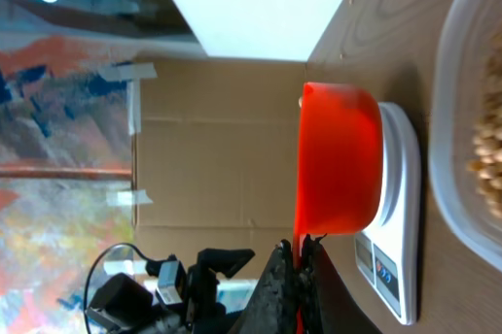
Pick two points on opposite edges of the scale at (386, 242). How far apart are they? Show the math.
Real size ~ 21.6 cm
Edges: (385, 302), (390, 103)
Apparent size = sqrt((390 - 385)**2 + (302 - 103)**2) = 199 px
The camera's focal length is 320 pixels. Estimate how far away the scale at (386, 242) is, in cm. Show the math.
Distance from the camera = focal length * real size / apparent size = 320 * 21.6 / 199 = 34.7 cm
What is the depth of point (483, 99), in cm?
13.7
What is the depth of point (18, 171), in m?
1.110
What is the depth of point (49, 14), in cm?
109.9
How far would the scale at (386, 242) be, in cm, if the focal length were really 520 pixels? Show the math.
Distance from the camera = focal length * real size / apparent size = 520 * 21.6 / 199 = 56.4 cm
